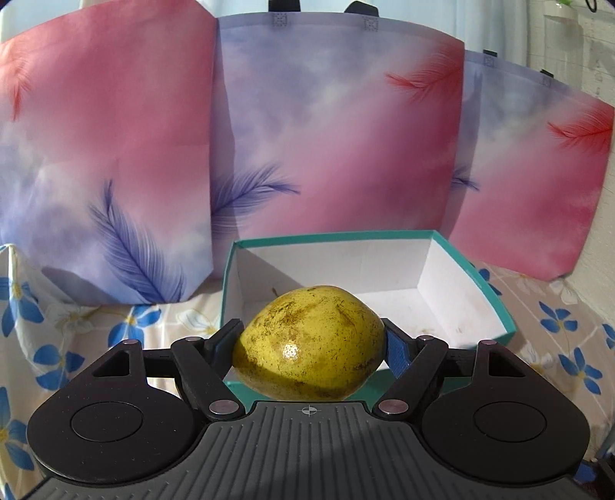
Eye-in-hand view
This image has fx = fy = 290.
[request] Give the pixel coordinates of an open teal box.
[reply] x=496, y=307
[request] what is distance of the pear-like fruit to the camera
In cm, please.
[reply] The camera sees the pear-like fruit at a depth of 10.6 cm.
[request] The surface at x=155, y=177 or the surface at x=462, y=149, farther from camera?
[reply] Depth comparison of the surface at x=155, y=177 and the surface at x=462, y=149: the farther is the surface at x=462, y=149.
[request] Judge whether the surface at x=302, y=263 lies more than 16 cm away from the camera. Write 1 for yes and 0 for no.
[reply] 1
